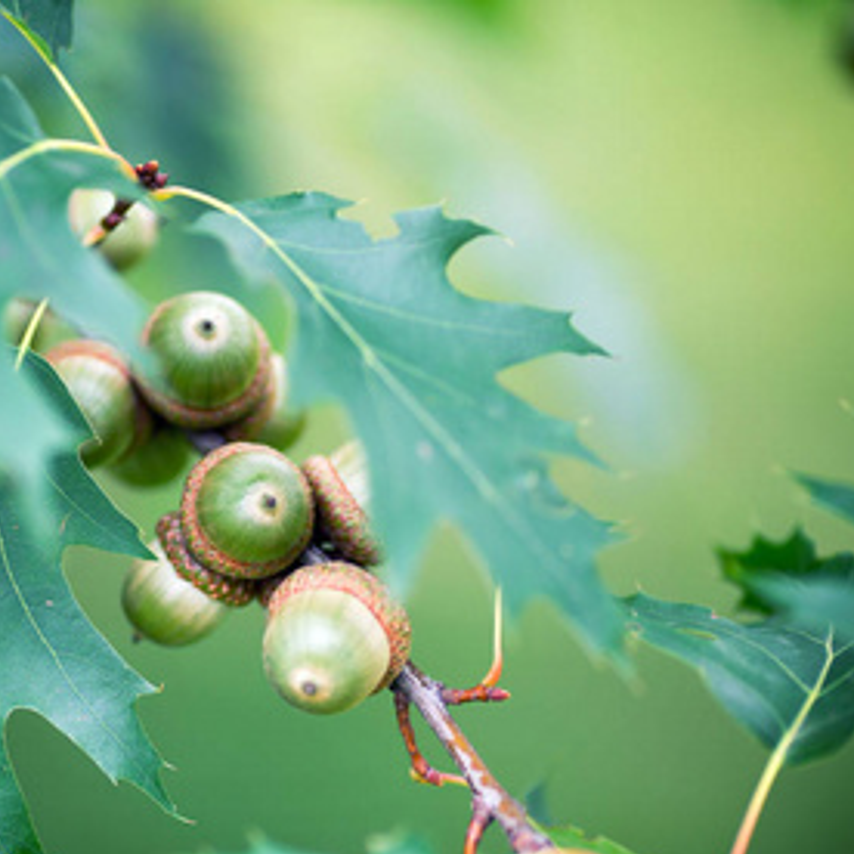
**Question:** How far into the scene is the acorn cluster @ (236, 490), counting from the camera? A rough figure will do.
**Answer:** 24 cm

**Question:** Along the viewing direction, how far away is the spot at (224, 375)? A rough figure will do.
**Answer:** 25 cm

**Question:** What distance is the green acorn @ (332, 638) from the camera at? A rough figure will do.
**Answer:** 22 cm

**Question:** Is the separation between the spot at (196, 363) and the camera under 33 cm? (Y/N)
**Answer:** Y

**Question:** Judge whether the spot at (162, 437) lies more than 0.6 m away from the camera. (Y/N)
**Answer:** N

